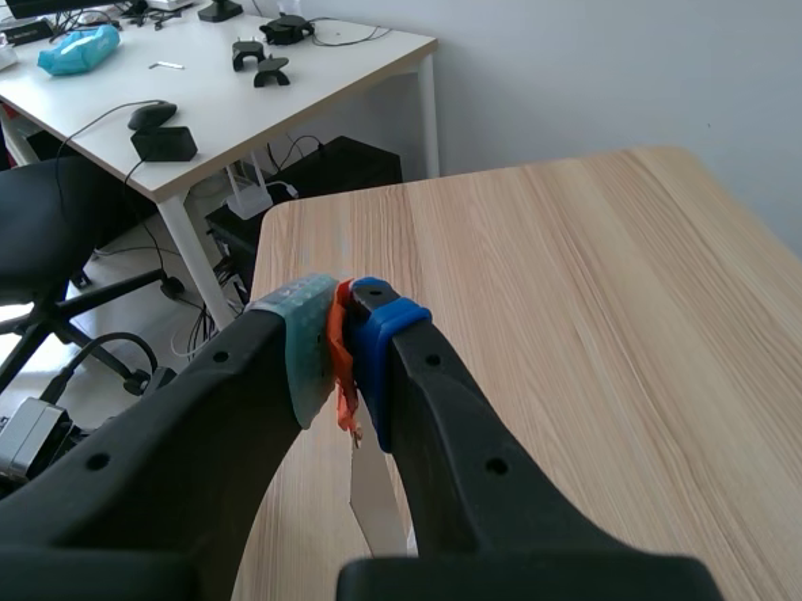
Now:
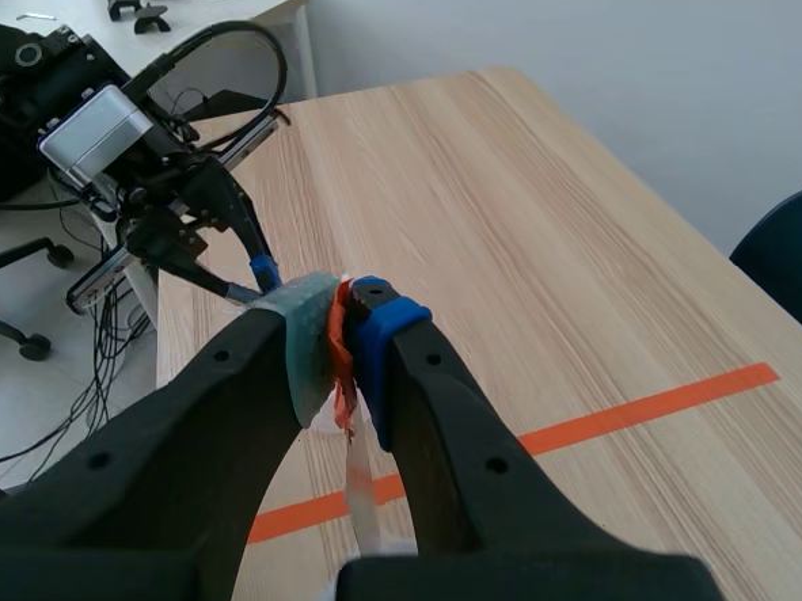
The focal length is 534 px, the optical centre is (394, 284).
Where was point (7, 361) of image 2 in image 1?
[112, 392]
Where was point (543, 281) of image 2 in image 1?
[730, 502]
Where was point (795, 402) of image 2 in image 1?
out of view
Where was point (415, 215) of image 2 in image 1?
[549, 361]
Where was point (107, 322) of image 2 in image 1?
hidden
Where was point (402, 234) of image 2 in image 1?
[530, 389]
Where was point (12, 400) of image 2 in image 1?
hidden
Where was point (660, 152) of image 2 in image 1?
out of view
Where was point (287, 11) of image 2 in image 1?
[412, 61]
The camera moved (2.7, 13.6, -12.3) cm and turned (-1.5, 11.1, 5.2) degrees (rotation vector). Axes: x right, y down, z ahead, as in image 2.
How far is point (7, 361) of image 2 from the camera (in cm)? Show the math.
Same point in image 1: (112, 392)
Lens distortion: small
Without the rotation = (112, 392) rotated by (1.5, -11.1, -5.2) degrees = (-22, 424)
Shift in y = 424 - 361 = 63 px
Pixels from centre = 424 - 284 = 140 px
Depth = (focal length * move down - pixels from centre * move ahead) / shift = (534 * 13.6 - 140 * (-12.3)) / 63 = (7262.4 - (-1722)) / 63 = 8984.4 / 63 = 142.6 cm
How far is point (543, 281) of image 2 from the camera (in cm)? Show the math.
Same point in image 1: (730, 502)
Lens distortion: small
Without the rotation = (730, 502) rotated by (1.5, -11.1, -5.2) degrees = (613, 442)
Shift in y = 442 - 281 = 161 px
Pixels from centre = 442 - 284 = 158 px
Depth = (focal length * move down - pixels from centre * move ahead) / shift = (534 * 13.6 - 158 * (-12.3)) / 161 = (7262.4 - (-1943.4)) / 161 = 9205.8 / 161 = 57.2 cm
